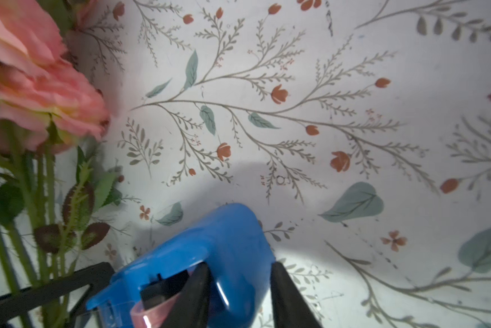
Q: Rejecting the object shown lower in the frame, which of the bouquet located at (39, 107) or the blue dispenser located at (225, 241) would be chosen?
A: the bouquet
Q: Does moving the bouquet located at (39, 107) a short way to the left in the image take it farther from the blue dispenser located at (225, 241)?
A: yes
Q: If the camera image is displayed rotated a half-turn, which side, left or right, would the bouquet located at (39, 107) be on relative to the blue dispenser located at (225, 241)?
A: right
